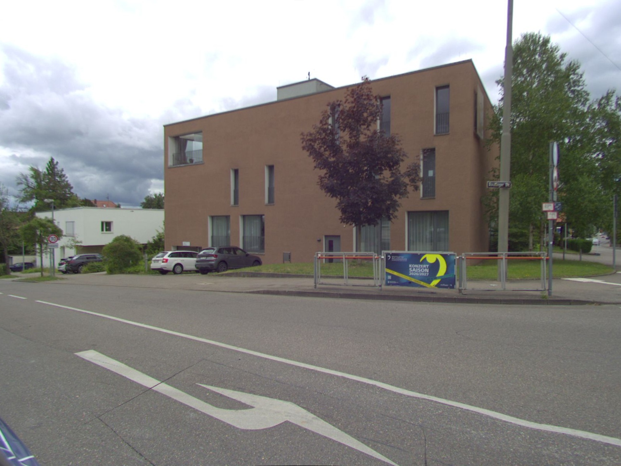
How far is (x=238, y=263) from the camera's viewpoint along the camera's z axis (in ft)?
72.1

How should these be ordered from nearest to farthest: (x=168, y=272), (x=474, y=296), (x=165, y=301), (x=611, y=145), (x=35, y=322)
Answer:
(x=35, y=322), (x=474, y=296), (x=165, y=301), (x=611, y=145), (x=168, y=272)

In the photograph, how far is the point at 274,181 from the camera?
1004 inches

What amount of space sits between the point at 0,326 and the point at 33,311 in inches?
94.4

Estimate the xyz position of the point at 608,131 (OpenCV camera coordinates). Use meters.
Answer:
(14.81, -4.93, 19.59)

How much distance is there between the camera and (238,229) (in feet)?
89.4

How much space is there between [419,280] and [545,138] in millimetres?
12880

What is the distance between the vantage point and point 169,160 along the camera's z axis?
31.1 m

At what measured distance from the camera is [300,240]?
24.5m

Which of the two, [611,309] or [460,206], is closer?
[611,309]

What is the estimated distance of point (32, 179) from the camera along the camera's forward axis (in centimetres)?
6979

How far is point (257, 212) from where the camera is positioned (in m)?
26.3

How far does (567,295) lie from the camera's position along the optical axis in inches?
376

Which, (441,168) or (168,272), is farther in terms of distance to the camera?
(168,272)

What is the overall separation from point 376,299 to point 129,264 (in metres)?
25.7

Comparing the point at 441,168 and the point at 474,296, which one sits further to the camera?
the point at 441,168

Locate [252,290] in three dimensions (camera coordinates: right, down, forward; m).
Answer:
(-1.96, 1.89, 13.02)

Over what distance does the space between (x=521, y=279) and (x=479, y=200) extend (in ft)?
32.3

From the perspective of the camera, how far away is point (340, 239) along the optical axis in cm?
2323

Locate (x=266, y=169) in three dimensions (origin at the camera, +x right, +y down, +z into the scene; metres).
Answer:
(-3.00, -4.15, 26.01)

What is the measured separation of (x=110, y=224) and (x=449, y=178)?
55.9m

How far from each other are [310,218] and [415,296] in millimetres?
14611

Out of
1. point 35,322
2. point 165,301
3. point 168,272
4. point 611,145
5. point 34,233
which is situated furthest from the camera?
point 34,233
